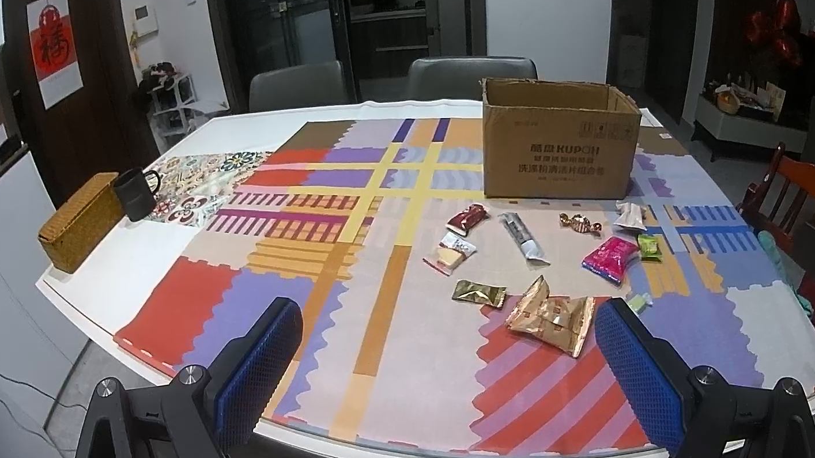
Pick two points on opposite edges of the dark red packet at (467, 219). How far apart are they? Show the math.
True size ≈ 5.9 cm
Edges: (453, 232), (483, 206)
Size in the image = √((483 - 453)² + (232 - 206)²) = 40 px
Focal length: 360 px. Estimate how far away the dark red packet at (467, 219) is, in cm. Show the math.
Distance = focal length · true size / size in the image = 360 · 5.9 / 40 = 53.1 cm
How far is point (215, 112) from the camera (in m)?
1.77
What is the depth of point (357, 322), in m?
0.37
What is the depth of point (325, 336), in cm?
35.5
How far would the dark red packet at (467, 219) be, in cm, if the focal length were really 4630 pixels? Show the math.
Distance = focal length · true size / size in the image = 4630 · 5.9 / 40 = 682.9 cm
